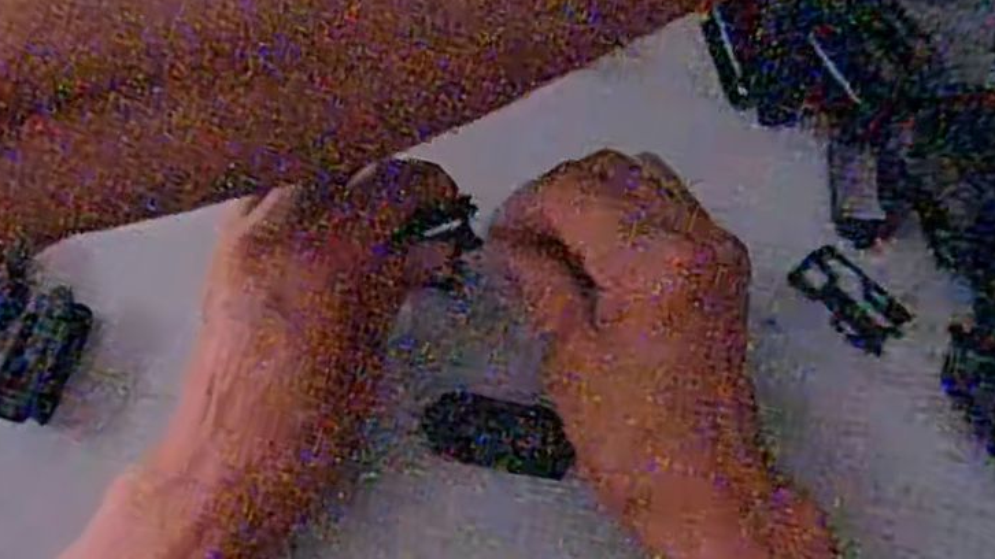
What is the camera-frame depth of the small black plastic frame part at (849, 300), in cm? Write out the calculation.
Edges: (808, 253), (899, 337)
Real size across the line of sight: about 4.5 cm
Apparent size = sqrt((899 - 808)^2 + (337 - 253)^2) = 124 px
Focal length: about 980 px
Distance = focal length * real size / apparent size = 980 * 4.5 / 124 = 35.6 cm
